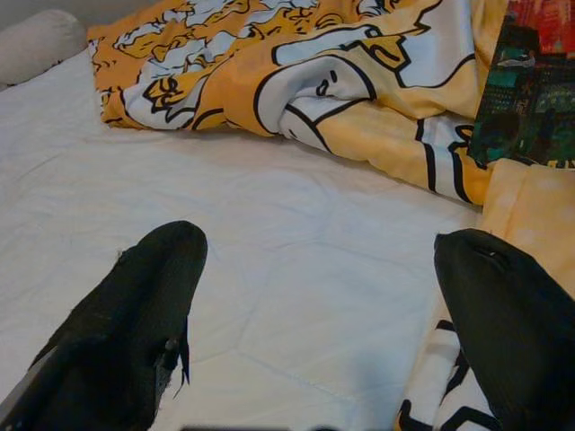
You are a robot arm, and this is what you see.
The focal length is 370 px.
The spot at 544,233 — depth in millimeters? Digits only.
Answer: 224
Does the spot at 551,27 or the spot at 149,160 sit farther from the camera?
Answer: spot at 149,160
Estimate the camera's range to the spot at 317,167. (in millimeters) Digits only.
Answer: 365
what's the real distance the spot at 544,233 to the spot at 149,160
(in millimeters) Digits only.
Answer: 435
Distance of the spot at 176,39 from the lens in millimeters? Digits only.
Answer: 767
